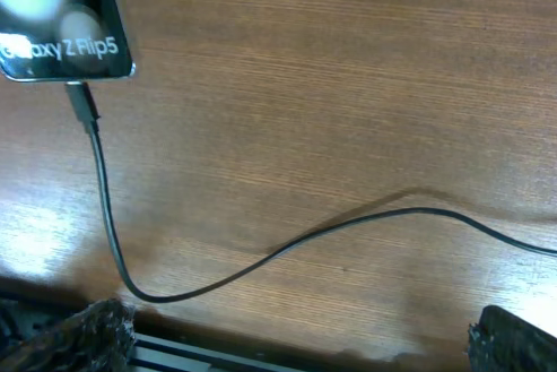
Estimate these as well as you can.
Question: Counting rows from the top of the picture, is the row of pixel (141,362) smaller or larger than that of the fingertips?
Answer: larger

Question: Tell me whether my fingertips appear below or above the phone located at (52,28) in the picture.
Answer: below

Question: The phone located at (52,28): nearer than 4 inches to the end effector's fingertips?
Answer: no

